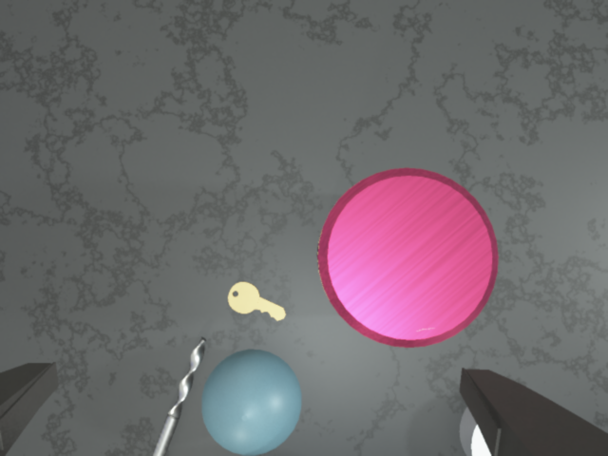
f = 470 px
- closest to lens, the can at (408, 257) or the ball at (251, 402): the can
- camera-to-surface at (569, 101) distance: 0.301m
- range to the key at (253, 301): 0.297m
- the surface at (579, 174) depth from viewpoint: 0.299m
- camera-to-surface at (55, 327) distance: 0.302m
